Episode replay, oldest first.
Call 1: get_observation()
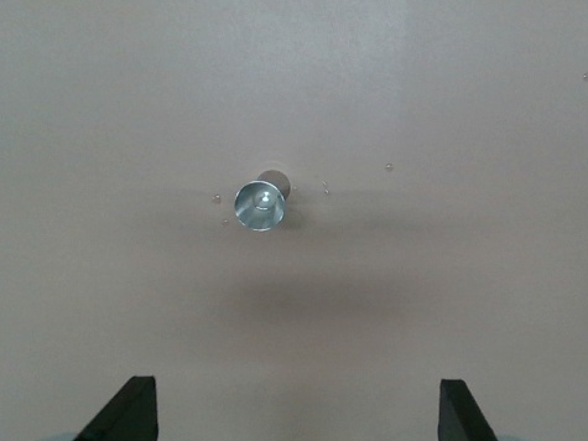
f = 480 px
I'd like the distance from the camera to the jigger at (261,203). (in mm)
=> 460
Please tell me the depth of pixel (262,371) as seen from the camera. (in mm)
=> 624
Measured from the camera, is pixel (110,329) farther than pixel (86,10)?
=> yes
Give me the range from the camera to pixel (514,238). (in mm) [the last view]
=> 562
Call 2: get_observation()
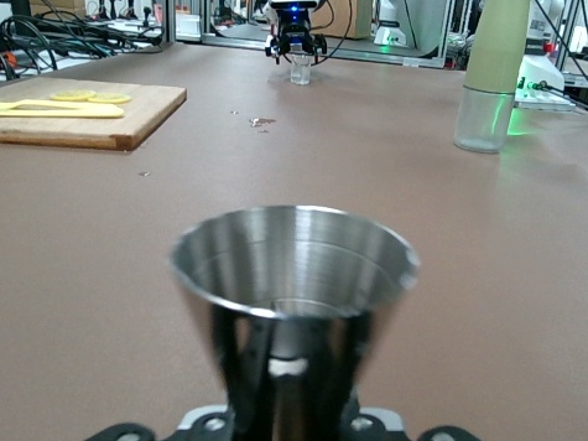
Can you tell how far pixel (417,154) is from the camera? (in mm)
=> 610
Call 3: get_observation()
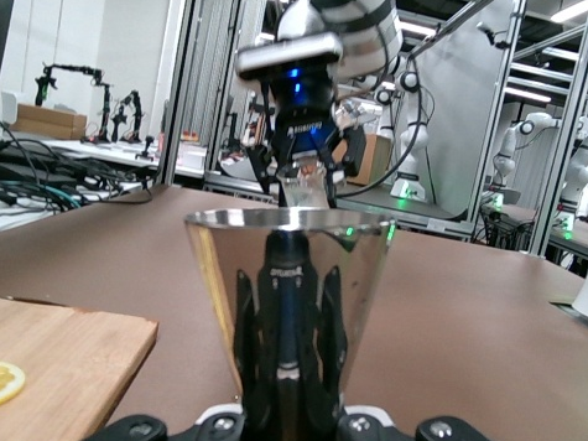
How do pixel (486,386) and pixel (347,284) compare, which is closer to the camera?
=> pixel (347,284)
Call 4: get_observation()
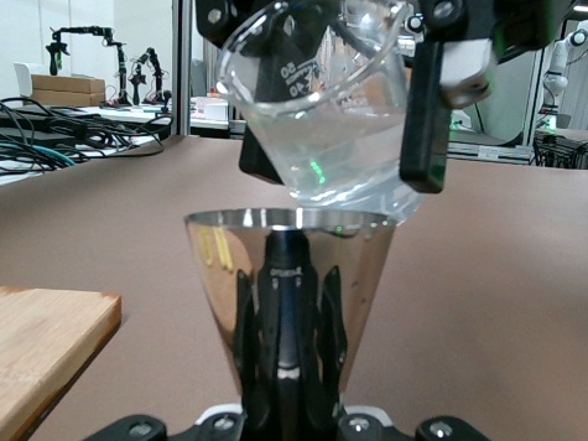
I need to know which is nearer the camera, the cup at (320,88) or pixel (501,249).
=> cup at (320,88)
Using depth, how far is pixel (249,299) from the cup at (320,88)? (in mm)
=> 88
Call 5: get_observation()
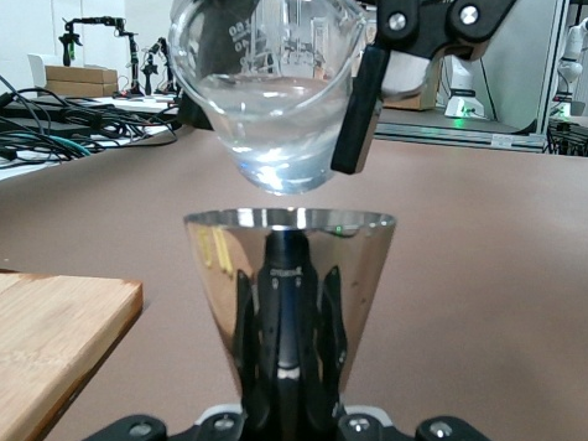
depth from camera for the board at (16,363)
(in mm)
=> 230
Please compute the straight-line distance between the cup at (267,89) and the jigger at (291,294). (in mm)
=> 111
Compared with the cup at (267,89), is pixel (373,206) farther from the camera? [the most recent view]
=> yes
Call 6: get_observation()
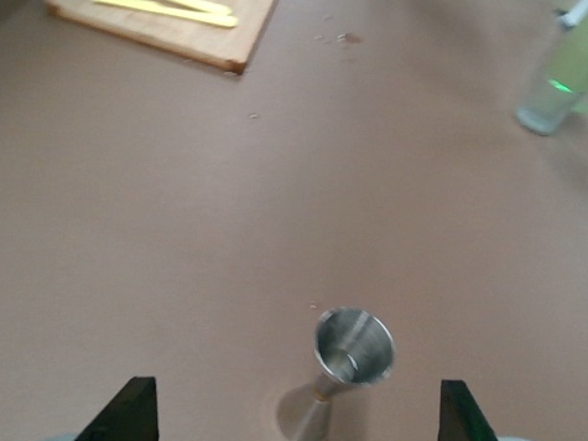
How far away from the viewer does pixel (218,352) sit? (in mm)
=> 372
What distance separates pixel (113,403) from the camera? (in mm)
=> 135
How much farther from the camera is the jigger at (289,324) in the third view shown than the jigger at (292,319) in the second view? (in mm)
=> 30
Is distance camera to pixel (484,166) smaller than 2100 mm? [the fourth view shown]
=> yes
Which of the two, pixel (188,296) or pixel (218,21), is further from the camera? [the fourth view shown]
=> pixel (188,296)
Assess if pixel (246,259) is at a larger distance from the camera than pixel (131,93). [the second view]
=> no
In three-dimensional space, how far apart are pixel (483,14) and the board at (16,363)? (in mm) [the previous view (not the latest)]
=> 250
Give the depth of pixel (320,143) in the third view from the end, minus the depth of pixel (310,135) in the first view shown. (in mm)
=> -380
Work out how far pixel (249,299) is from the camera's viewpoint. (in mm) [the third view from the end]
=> 105
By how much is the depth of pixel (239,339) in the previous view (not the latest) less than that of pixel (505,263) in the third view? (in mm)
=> 1141
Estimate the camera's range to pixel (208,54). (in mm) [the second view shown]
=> 1516
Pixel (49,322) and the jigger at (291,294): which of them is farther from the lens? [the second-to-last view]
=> pixel (49,322)
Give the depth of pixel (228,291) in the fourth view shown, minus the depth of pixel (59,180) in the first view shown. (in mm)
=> -476
